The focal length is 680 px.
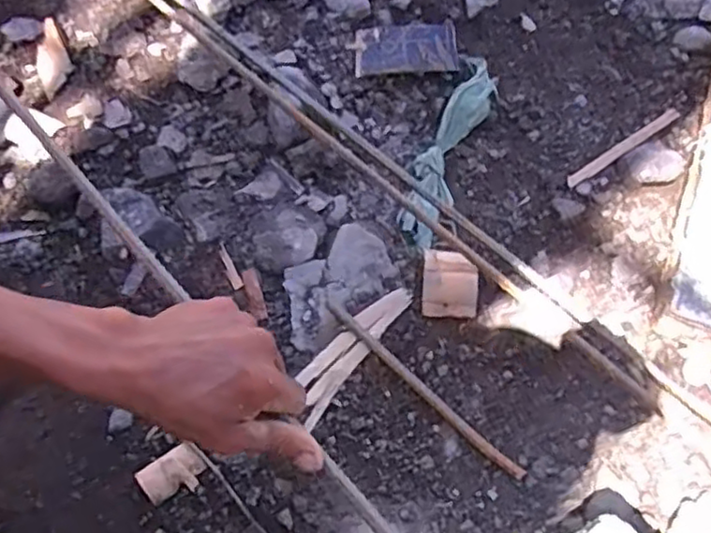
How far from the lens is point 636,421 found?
64.1 cm

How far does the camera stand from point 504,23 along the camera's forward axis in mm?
852

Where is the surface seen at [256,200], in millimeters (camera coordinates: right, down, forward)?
(-109, -72, 743)

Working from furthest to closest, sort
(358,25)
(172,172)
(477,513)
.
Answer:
(358,25), (172,172), (477,513)

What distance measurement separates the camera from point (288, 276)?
0.70 meters

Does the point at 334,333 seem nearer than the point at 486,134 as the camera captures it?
Yes

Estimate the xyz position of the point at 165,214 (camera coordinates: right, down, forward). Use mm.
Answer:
(-203, -55, 726)

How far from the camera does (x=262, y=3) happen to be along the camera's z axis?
84.0cm

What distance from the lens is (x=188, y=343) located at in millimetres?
428

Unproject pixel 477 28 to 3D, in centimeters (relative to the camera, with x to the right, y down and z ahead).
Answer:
(15.1, -29.4, 84.3)

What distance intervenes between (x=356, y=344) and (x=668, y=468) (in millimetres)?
307

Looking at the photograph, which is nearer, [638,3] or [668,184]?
[668,184]

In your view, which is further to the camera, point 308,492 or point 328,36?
point 328,36

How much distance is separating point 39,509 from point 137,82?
48.2cm

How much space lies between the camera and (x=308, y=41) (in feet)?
2.72

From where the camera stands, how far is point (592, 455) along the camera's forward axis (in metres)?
0.62

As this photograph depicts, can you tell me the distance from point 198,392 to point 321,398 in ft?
0.80

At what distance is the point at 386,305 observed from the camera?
699 mm

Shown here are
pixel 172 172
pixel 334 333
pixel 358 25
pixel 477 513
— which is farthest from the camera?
pixel 358 25

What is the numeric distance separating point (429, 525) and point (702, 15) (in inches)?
28.07

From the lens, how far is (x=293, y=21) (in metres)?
0.84

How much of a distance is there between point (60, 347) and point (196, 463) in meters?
0.26

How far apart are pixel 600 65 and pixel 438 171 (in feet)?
0.87
